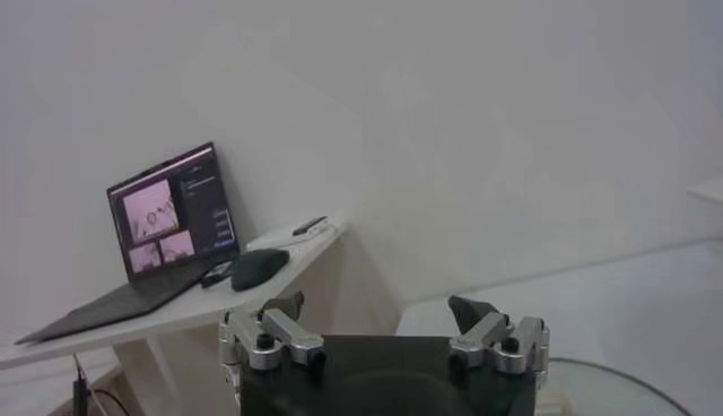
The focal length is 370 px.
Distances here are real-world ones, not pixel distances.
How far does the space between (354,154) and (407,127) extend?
0.381ft

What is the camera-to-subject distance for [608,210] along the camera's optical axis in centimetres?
61.7

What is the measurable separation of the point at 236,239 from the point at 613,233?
72.5cm

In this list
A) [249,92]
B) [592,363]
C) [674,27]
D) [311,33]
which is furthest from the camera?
[249,92]

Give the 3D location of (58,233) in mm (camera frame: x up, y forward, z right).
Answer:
(-66, 1033, -858)

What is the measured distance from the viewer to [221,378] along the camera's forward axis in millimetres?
966

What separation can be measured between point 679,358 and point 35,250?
1470 mm

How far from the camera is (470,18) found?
617mm

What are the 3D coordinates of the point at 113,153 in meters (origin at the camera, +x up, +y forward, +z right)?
(0.140, 0.912, -0.619)

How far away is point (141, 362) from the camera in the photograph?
0.82 m

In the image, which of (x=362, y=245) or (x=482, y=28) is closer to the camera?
(x=482, y=28)

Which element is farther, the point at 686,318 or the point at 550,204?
the point at 550,204

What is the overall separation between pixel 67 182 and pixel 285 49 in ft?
2.38

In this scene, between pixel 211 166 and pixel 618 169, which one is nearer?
pixel 618 169

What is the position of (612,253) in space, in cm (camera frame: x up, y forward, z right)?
(-7.5, 62.7, 42.4)

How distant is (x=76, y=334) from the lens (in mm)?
626

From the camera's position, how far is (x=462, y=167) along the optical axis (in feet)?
2.21

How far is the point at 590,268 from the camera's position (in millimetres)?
629

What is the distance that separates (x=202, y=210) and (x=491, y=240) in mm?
621

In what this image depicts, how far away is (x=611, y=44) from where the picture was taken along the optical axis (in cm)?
56.7

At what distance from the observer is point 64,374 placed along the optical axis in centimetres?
122.3

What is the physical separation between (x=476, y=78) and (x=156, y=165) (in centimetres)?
73.4

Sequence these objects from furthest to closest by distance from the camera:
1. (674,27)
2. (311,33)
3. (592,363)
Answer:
(311,33), (674,27), (592,363)
